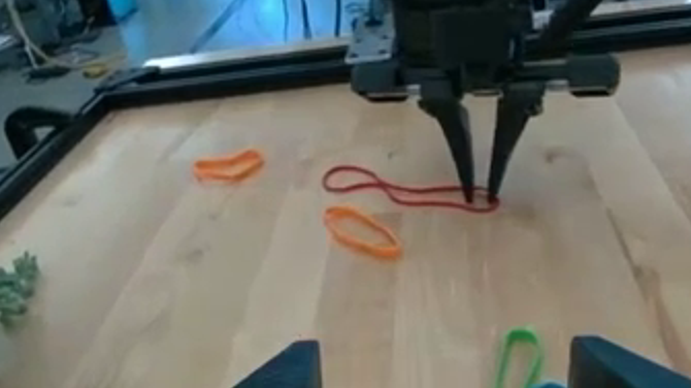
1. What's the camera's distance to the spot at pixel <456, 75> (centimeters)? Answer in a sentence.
Measured from the camera, the spot at pixel <456, 75> is 45.7cm away.
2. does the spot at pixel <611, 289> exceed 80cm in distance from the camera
no
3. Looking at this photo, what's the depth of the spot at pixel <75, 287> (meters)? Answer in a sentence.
The camera is separated from the spot at pixel <75, 287> by 0.459m.
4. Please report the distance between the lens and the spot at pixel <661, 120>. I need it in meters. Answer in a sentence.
The depth of the spot at pixel <661, 120> is 0.534m.
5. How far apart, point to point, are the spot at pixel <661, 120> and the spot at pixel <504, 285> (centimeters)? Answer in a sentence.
The spot at pixel <504, 285> lies at a distance from the spot at pixel <661, 120> of about 24.9cm.
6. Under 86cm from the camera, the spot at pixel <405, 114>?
yes
